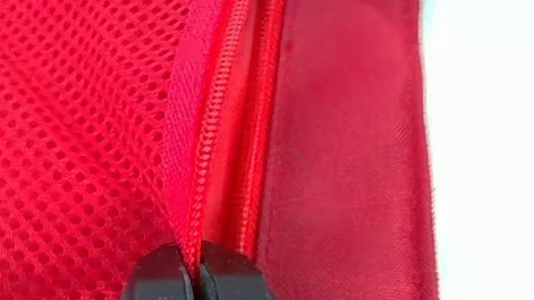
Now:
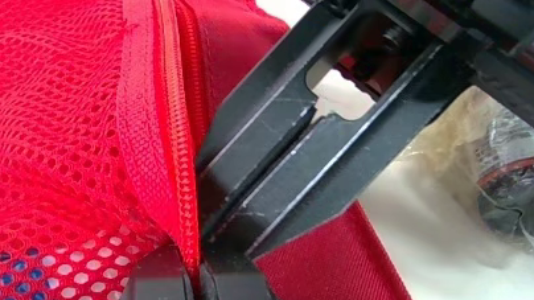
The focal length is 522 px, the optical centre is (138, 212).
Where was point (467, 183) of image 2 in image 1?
out of view
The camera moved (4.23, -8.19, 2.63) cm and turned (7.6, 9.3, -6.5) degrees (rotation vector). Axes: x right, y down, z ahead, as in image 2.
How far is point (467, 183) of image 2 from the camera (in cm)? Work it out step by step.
Match in image 1: out of view, so can't triangulate
Depth by eye ≈ 13.9 cm
